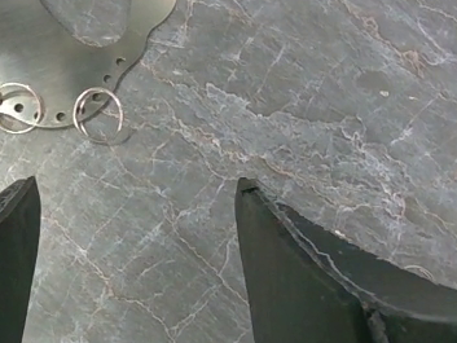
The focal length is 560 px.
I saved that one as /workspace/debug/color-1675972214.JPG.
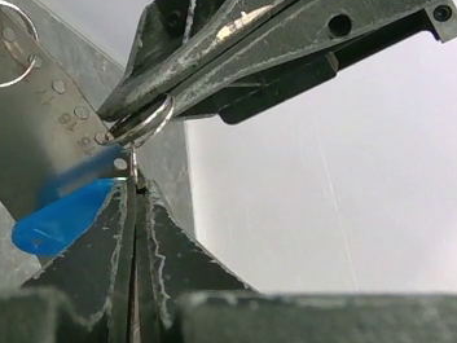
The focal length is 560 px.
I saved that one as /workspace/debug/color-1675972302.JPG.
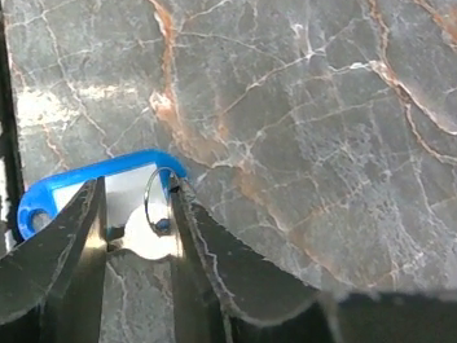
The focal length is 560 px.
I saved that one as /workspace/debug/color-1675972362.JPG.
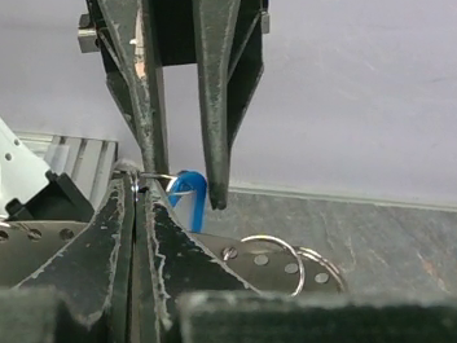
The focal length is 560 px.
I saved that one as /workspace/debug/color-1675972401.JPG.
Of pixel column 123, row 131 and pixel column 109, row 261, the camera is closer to pixel column 109, row 261.
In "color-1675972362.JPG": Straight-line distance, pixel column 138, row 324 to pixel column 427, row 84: 10.9 centimetres.
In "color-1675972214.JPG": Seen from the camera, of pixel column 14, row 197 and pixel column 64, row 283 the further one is pixel column 64, row 283.
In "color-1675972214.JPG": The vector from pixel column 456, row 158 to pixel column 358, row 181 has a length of 4.4 centimetres.
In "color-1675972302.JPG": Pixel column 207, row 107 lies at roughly 21.8 centimetres from the camera.
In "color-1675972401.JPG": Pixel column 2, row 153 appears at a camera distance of 41.7 centimetres.
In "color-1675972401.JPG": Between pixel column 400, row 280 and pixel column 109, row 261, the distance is 60.5 centimetres.
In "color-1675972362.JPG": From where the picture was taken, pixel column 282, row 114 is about 16.7 centimetres away.
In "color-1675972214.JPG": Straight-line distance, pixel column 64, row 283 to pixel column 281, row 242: 14.2 centimetres.
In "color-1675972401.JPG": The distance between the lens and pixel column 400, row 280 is 65.1 centimetres.
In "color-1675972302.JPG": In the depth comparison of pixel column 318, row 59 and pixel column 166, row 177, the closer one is pixel column 318, row 59.
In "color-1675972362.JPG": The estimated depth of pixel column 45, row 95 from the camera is 15.8 centimetres.
